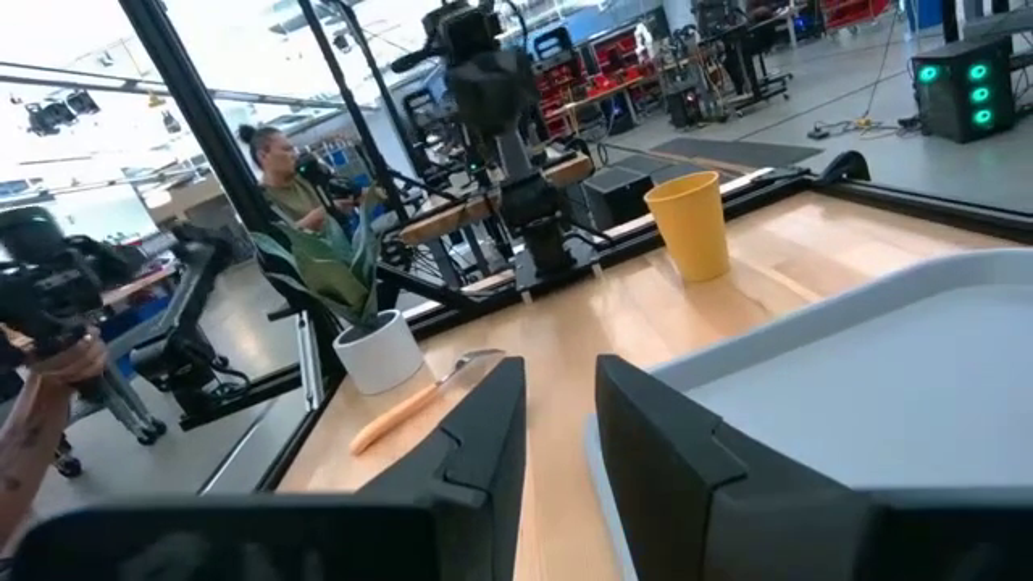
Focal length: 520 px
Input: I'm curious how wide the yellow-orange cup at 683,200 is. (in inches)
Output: Close to 2.6 in.
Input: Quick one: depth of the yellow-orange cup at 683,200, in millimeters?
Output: That's 564 mm.
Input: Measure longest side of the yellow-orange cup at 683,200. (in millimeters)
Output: 123 mm, roughly.
